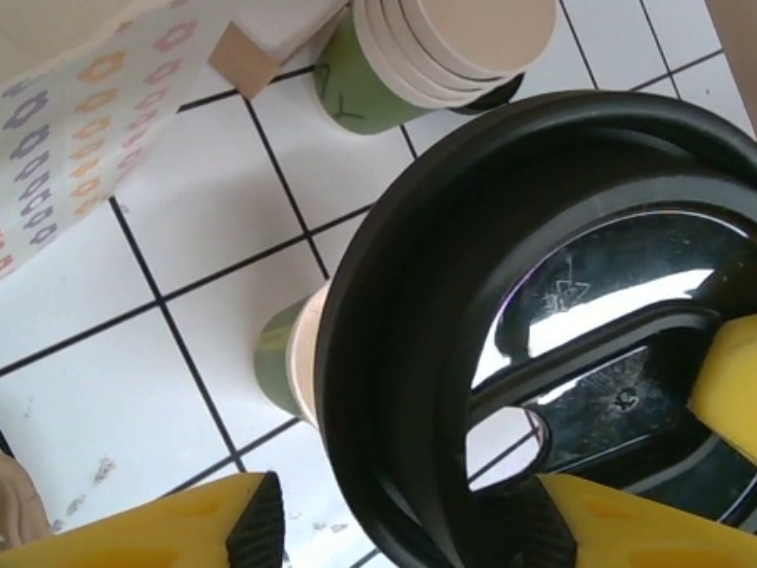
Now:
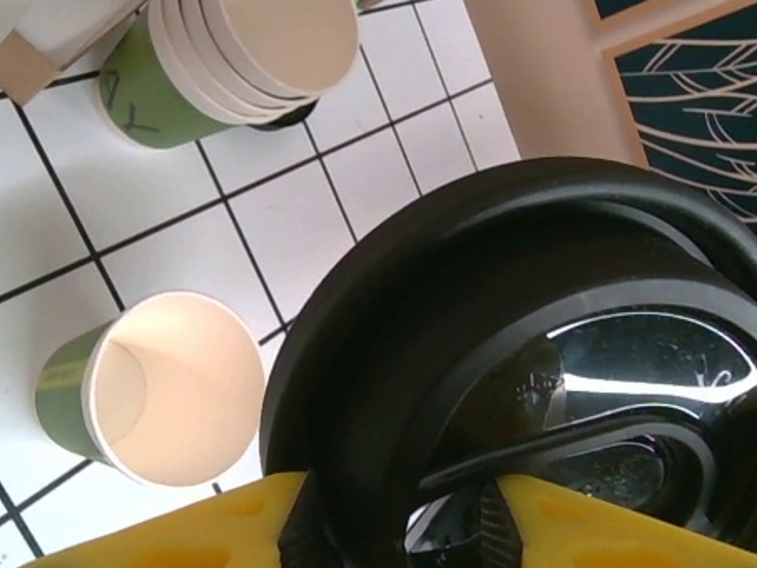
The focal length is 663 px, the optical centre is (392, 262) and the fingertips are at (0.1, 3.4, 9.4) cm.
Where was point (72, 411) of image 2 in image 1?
[279, 371]
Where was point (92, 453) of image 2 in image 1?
[295, 410]
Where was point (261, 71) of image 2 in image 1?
[454, 54]
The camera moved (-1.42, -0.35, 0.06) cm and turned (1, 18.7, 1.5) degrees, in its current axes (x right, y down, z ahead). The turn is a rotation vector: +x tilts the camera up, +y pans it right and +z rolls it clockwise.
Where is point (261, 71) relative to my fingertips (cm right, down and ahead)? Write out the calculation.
In image 1: (454, 54)
Lens distortion: small
Corrected for the turn = (454, 54) rotated by (-1, -18.7, -1.5) degrees = (229, 63)
Parallax in x = 229 − 261 = -32 px
Pixels from centre = 229 − 392 = -163 px
Depth = (focal length × move right − pixels from centre × move ahead) / parallax = (663 × (-1.42) − (-163) × 0.06) / (-32) = (-941.46 − (-9.78)) / (-32) = -931.68 / (-32) = 29.1 cm
Right of the camera = (x − centre x) × depth / focal length = (261 − 392) × 29.1 / 663 = -5.7 cm
Down from the camera = (y − centre y) × depth / focal length = (71 − 262) × 29.1 / 663 = -8.4 cm
From the fingertips = (right, down, depth) − fingertips = (-5.7, -8.4, 29.1) − (0.1, 3.4, 9.4) = (-5.8, -11.8, 19.7) cm
Between the fingers? no
